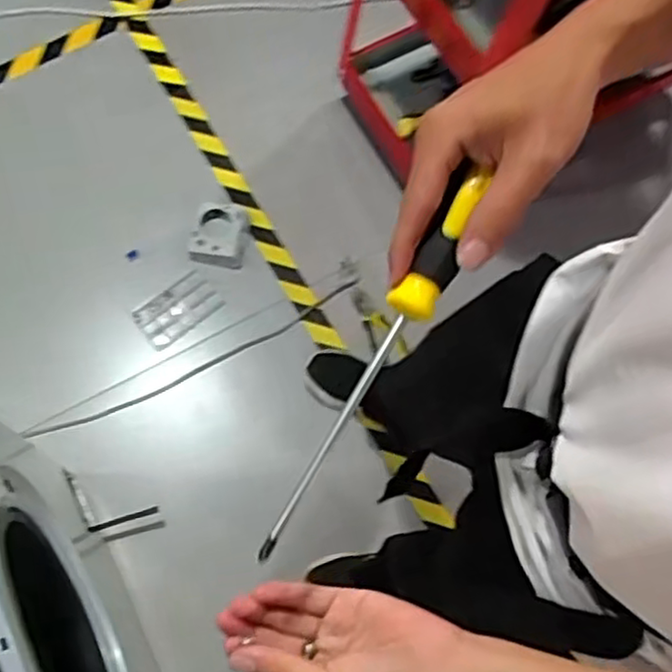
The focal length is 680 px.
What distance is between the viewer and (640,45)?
1.228 feet

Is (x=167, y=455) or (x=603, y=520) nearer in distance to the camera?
(x=603, y=520)

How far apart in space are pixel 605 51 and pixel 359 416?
99.5 cm

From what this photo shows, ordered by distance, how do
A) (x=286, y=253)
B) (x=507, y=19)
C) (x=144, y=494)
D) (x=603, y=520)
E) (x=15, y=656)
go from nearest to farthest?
(x=603, y=520) → (x=15, y=656) → (x=507, y=19) → (x=144, y=494) → (x=286, y=253)

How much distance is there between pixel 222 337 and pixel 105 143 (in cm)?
51.1

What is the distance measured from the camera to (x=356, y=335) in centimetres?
136.4

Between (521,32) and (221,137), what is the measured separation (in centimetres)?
66.8

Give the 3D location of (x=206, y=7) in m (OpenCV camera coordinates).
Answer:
(-0.311, -0.724, 1.601)

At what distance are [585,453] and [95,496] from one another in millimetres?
994

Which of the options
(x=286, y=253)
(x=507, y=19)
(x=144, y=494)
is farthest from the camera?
(x=286, y=253)

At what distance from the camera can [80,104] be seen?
4.792ft

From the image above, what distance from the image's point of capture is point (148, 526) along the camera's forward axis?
1194 mm

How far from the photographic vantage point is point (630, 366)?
37.1 cm

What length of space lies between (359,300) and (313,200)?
246 millimetres

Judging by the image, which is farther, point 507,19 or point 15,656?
point 507,19

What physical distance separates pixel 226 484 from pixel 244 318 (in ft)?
1.085

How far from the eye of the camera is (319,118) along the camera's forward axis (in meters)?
1.545

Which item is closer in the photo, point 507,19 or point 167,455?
point 507,19

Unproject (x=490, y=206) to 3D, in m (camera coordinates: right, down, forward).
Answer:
(0.069, -0.059, 0.361)

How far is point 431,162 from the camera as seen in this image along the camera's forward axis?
0.360m

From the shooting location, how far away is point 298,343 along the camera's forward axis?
4.442 ft

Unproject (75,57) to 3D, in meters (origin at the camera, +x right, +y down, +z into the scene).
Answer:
(-0.589, -0.606, 1.504)

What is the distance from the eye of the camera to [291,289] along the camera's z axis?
1.397 metres
